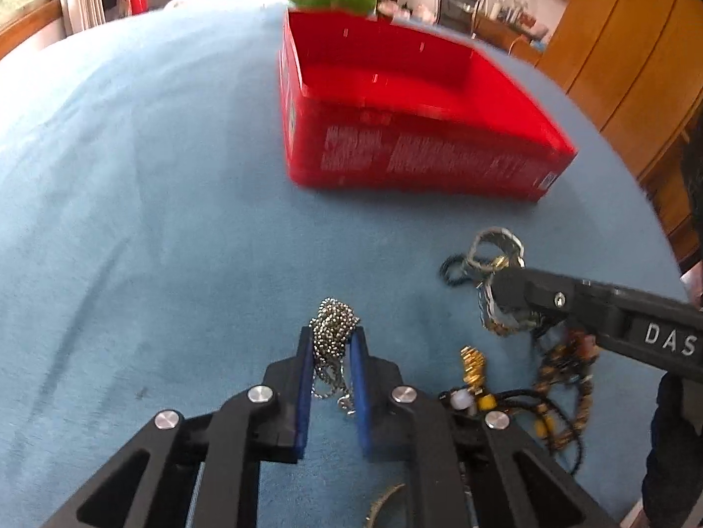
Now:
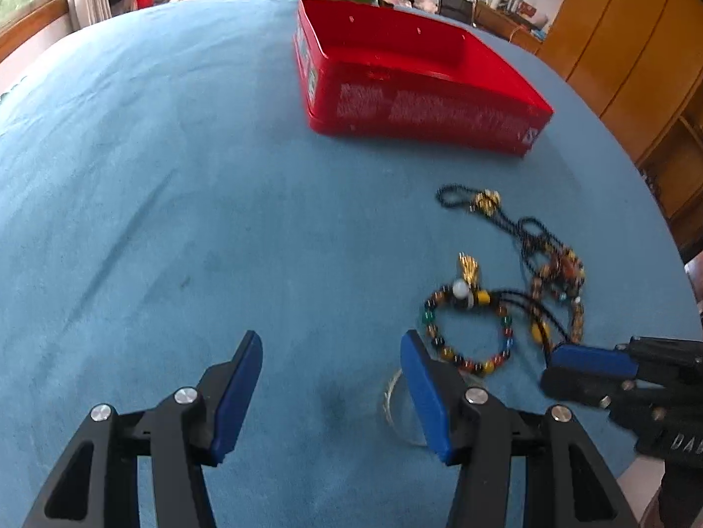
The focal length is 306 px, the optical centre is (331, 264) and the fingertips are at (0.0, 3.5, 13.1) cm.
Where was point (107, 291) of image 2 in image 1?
[64, 388]
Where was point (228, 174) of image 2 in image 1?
[187, 248]
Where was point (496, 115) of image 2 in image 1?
[513, 161]
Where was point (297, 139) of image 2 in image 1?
[273, 197]
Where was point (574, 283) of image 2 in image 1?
[586, 361]
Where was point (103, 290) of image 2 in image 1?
[60, 386]
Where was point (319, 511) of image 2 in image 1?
out of view
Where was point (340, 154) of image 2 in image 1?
[324, 218]
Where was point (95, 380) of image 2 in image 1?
[63, 482]
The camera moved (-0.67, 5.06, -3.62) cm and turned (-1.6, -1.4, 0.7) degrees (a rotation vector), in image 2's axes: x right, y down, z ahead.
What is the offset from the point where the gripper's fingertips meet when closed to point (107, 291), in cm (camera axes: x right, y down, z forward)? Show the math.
Match in image 1: (64, 388)
Lens distortion: too large to triangulate
Depth by eye ≈ 14.7 cm
Right of the camera ≈ -13.5 cm
Down from the camera ≈ 1.6 cm
From the fingertips = (right, down, depth) - fingertips = (-13.5, 1.6, 14.7) - (0.0, 3.5, 13.1) = (-13.5, -1.9, 1.6) cm
Would closing now pinch that exact spot? no
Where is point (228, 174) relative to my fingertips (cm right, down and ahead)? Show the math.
Match in image 1: (187, 248)
Lens distortion: too large to triangulate
Depth by eye ≈ 19.9 cm
Right of the camera ≈ -7.2 cm
Down from the camera ≈ -6.3 cm
From the fingertips = (right, down, depth) - fingertips = (-7.2, -6.3, 19.9) - (0.0, 3.5, 13.1) = (-7.2, -9.8, 6.8) cm
Would closing now pinch that exact spot? no
